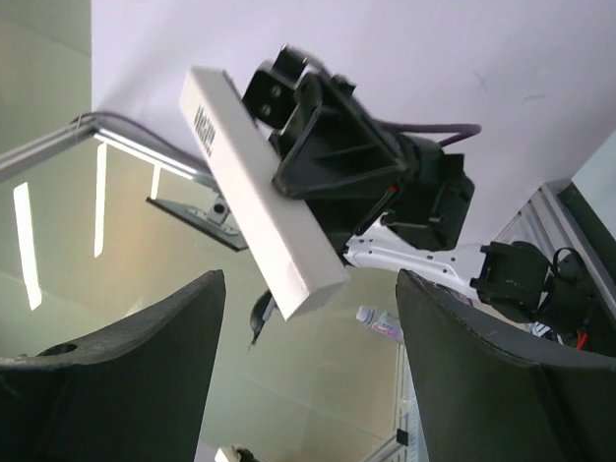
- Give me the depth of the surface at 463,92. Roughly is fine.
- 0.67 metres
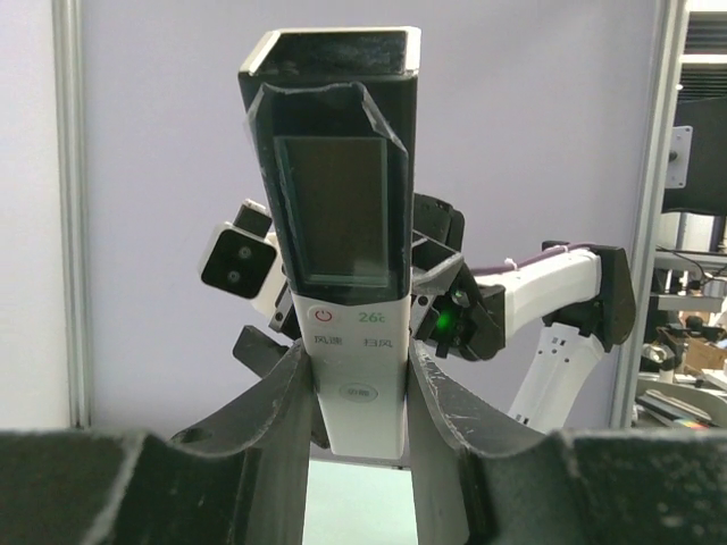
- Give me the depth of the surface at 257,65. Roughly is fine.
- 0.07 metres
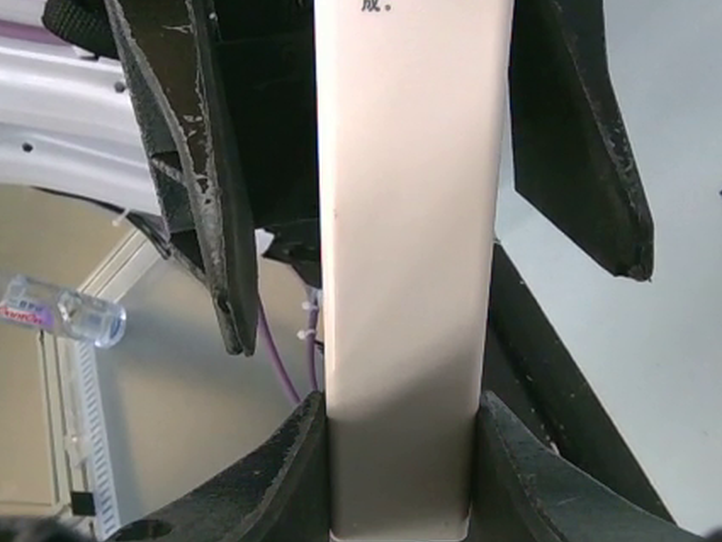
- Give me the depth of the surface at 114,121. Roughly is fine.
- 0.33 metres
